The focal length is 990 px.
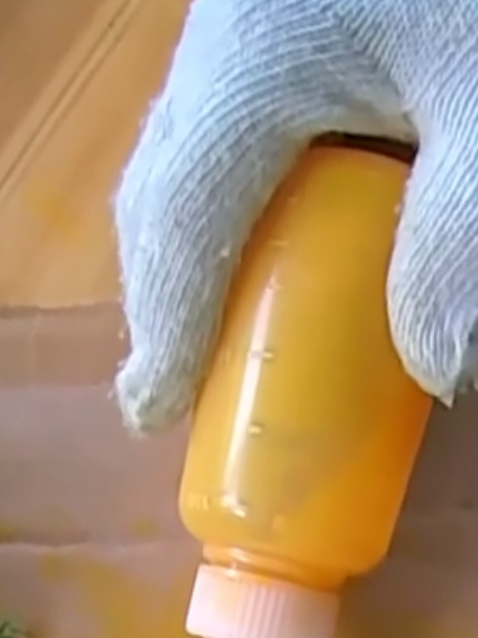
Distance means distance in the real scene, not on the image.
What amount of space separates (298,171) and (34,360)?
10.0 centimetres

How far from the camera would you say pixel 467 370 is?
7.48 inches

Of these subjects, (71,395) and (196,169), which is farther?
(71,395)

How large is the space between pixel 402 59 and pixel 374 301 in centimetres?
4.6

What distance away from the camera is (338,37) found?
0.619ft

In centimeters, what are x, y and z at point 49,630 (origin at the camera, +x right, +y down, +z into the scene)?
(-4.4, 7.3, 22.8)

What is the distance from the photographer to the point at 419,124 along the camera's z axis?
0.194 meters

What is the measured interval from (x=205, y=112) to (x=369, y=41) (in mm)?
33

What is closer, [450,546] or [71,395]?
[450,546]

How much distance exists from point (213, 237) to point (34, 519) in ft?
0.308

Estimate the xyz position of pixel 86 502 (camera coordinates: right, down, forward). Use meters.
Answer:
(-0.038, 0.045, 0.242)

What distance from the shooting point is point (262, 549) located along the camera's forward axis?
189 millimetres

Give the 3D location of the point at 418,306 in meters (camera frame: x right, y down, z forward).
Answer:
(0.034, -0.002, 0.189)

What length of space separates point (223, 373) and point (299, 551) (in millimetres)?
38

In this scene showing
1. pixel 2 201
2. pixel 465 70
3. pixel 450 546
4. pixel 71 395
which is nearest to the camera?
pixel 465 70

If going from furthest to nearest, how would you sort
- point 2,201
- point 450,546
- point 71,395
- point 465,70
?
point 2,201 > point 71,395 > point 450,546 > point 465,70

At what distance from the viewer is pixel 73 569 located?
0.234 metres

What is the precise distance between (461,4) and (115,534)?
140mm

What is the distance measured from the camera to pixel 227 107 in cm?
18.9

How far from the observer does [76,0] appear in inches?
13.09

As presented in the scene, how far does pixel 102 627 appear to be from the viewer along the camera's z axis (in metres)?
0.227

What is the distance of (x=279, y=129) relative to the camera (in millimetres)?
190
